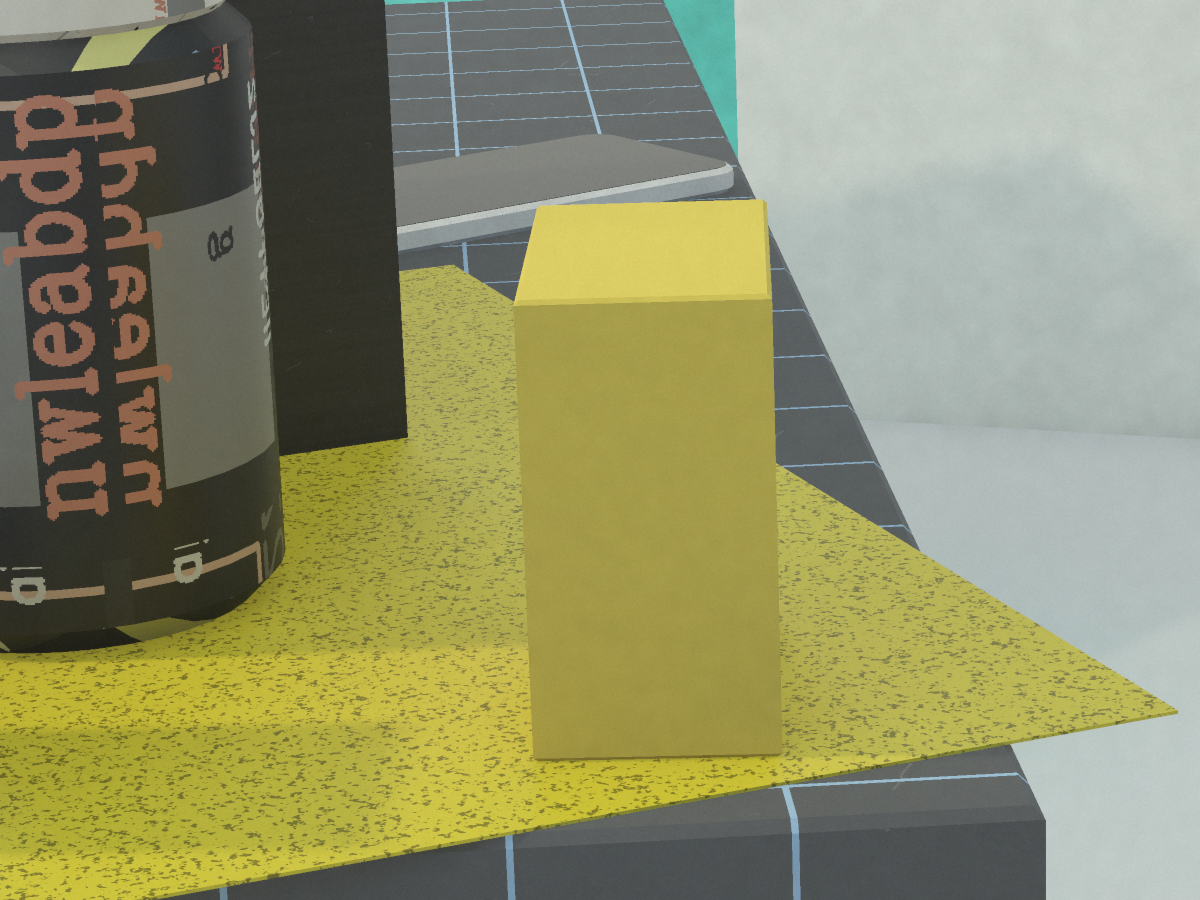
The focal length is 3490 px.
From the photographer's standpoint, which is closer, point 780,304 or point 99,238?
point 99,238

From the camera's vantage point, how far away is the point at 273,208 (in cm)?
79.4

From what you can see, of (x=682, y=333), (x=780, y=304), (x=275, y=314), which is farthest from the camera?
(x=780, y=304)

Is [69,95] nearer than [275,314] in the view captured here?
Yes

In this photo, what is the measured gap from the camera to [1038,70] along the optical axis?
396.6 centimetres

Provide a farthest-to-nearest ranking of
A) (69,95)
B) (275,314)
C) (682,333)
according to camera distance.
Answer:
(275,314) > (69,95) > (682,333)

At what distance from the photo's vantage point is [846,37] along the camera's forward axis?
4029mm

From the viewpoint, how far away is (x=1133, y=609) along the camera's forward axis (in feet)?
11.34

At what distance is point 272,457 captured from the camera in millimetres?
704

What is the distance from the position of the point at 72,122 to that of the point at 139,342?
0.04 m

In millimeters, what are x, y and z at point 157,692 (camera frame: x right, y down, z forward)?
(-84, 46, 658)

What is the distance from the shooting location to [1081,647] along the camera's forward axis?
335.5cm

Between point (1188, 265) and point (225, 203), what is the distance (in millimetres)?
3382

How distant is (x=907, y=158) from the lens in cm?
404.5

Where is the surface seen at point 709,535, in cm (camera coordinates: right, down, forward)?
(1.9, 1.5, 60.3)

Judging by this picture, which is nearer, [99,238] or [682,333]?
[682,333]

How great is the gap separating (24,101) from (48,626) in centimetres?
10.3

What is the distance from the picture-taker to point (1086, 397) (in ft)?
13.30

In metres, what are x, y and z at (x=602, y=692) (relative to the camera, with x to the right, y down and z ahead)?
(0.000, 0.043, 0.612)

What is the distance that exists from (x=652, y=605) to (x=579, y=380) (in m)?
0.04

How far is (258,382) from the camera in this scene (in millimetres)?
694

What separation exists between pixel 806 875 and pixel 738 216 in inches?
5.14

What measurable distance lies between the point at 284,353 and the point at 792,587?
15.8 cm
